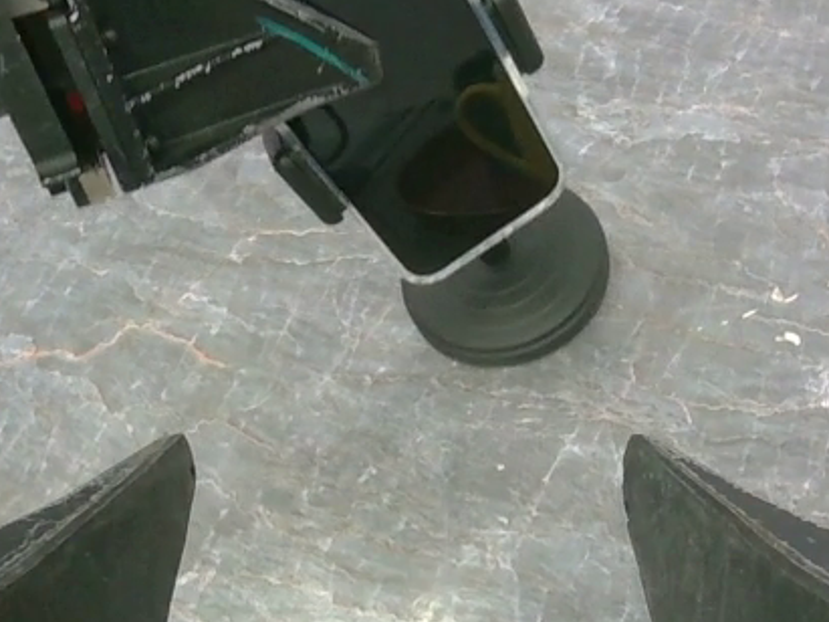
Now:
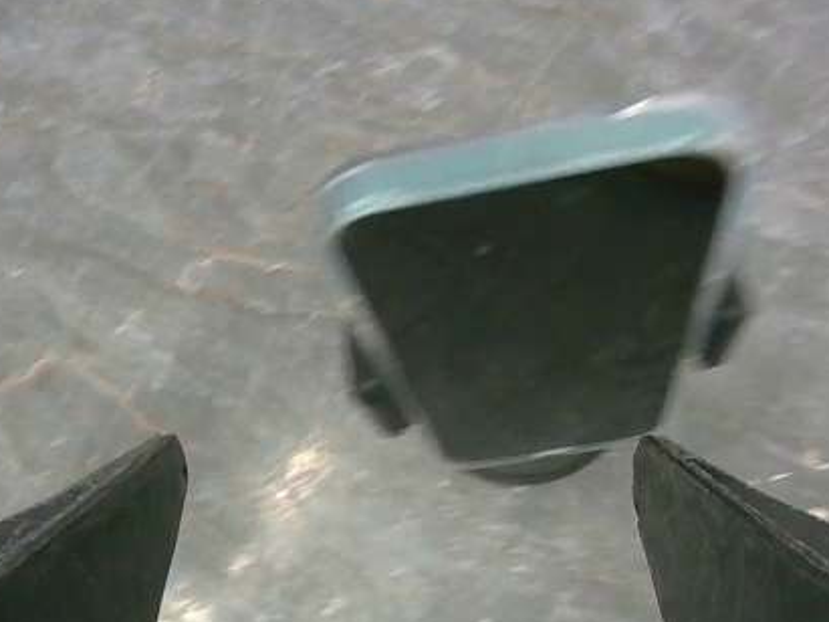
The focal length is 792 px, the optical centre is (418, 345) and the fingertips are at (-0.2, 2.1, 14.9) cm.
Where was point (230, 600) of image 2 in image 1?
[279, 482]
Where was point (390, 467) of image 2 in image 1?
[406, 360]
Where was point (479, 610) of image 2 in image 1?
[494, 459]
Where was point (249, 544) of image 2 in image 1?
[292, 437]
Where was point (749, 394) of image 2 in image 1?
[711, 256]
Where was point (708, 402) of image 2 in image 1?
[676, 269]
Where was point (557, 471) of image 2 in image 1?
[551, 344]
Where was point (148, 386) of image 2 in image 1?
[207, 333]
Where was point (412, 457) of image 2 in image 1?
[425, 350]
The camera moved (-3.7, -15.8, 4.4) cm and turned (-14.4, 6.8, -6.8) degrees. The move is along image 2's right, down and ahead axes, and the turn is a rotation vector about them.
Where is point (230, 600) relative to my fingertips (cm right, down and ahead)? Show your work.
In image 1: (279, 482)
Lens distortion: small
Corrected for the turn = (279, 482) rotated by (14.4, -6.8, 6.8) degrees = (177, 259)
Shift in y = 259 - 600 = -341 px
Pixels from centre = 259 - 345 = -86 px
Depth = (focal length × move down - pixels from centre × move ahead) / shift = (792 × (-15.8) - (-86) × 4.4) / (-341) = (-12513.6 - (-378.4)) / (-341) = -12135.2 / (-341) = 35.6 cm
Right of the camera = (x - centre x) × depth / focal length = (230 - 418) × 35.6 / 792 = -8.5 cm
Down from the camera = (y - centre y) × depth / focal length = (600 - 345) × 35.6 / 792 = 11.5 cm
From the fingertips = (right, down, depth) - fingertips = (-8.5, 11.5, 35.6) - (-0.2, 2.1, 14.9) = (-8.3, 9.4, 20.7) cm
Between the fingers? no
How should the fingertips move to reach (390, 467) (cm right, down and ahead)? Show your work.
In image 1: (406, 360)
Lens distortion: small
Corrected for the turn = (406, 360) rotated by (14.4, -6.8, 6.8) degrees = (320, 150)
Shift in y = 150 - 467 = -317 px
Pixels from centre = 150 - 345 = -195 px
Depth = (focal length × move down - pixels from centre × move ahead) / shift = (792 × (-15.8) - (-195) × 4.4) / (-317) = (-12513.6 - (-858)) / (-317) = -11655.6 / (-317) = 36.8 cm
Right of the camera = (x - centre x) × depth / focal length = (390 - 418) × 36.8 / 792 = -1.3 cm
Down from the camera = (y - centre y) × depth / focal length = (467 - 345) × 36.8 / 792 = 5.7 cm
From the fingertips = (right, down, depth) - fingertips = (-1.3, 5.7, 36.8) - (-0.2, 2.1, 14.9) = (-1.1, 3.6, 21.9) cm
Between the fingers? no
